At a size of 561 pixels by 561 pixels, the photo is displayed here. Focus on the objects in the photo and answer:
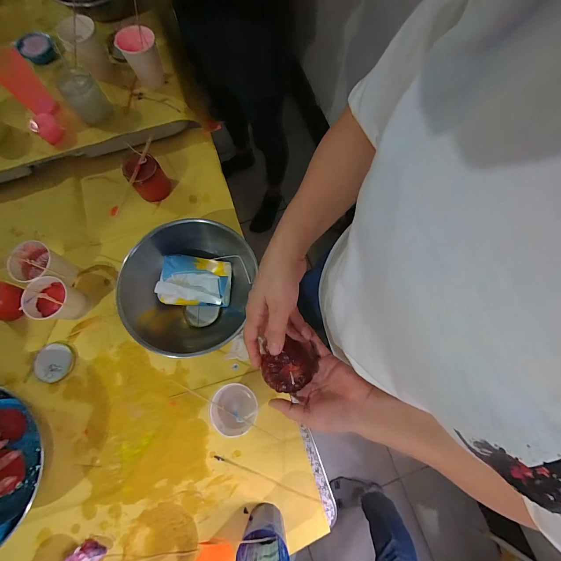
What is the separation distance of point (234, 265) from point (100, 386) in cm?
32.4

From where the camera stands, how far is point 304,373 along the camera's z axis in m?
0.368

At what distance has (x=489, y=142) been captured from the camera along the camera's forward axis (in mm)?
156

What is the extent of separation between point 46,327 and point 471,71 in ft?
2.274

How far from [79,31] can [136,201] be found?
348mm

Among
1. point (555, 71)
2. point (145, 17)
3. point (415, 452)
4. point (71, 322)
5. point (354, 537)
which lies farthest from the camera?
point (354, 537)

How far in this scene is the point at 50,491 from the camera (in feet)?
1.574

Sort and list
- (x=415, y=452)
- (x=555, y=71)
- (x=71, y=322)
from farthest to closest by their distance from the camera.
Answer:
1. (x=71, y=322)
2. (x=415, y=452)
3. (x=555, y=71)

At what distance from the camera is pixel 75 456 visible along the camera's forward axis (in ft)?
1.623

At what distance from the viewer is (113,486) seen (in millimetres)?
487

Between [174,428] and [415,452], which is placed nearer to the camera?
[415,452]

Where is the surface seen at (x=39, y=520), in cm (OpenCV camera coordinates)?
(-39.0, 38.8, 47.2)

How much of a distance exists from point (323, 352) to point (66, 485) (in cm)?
48.8

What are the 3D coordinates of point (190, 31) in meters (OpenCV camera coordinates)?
(-0.241, -0.664, 0.778)

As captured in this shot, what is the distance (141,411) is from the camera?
0.515 metres

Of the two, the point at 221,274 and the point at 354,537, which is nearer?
the point at 221,274

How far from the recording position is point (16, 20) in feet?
2.180

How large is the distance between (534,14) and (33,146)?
2.534 feet

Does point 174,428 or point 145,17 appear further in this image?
point 145,17

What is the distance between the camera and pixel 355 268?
27.0cm

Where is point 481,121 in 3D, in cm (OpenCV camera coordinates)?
(11.0, -8.7, 15.9)

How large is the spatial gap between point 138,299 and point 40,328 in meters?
0.185

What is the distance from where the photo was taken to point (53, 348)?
0.537 m
